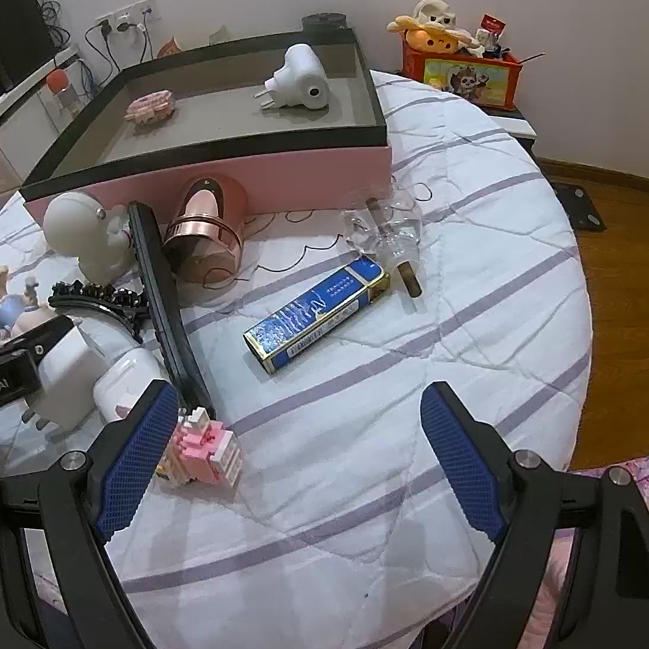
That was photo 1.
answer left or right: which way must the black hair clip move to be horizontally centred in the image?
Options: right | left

right

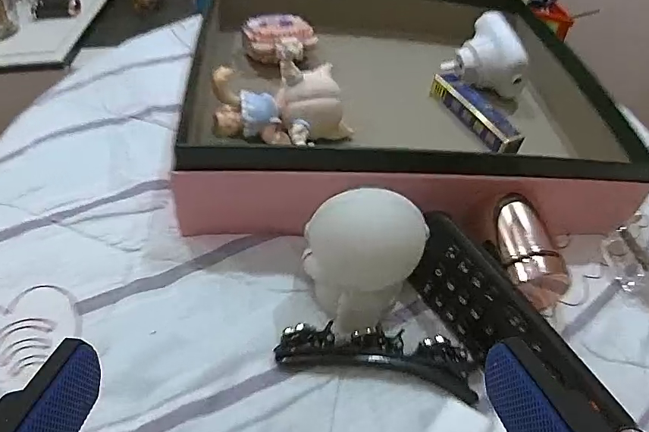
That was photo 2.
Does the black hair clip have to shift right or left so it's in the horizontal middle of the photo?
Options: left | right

left

